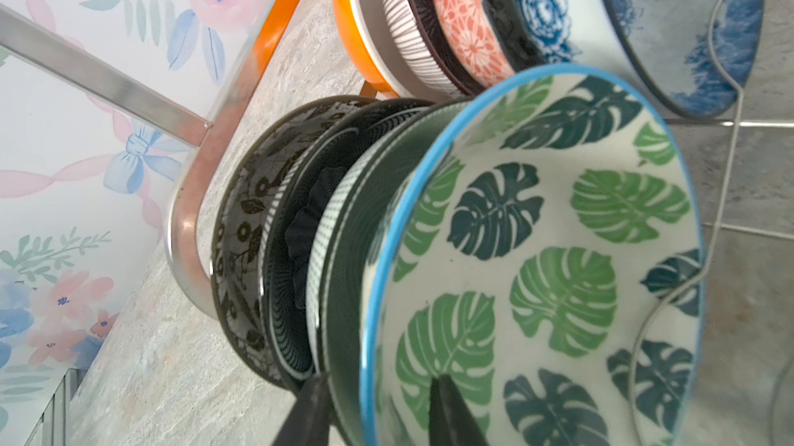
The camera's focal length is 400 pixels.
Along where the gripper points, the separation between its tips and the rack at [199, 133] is 117 mm.
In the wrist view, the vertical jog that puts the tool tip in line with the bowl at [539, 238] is 1 mm up.
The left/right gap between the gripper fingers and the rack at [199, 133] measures 82 mm to the left.
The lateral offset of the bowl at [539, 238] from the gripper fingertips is 59 mm to the right.
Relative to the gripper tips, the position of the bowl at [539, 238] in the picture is higher.
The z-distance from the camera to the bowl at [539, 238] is 145 mm.
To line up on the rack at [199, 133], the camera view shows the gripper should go up.
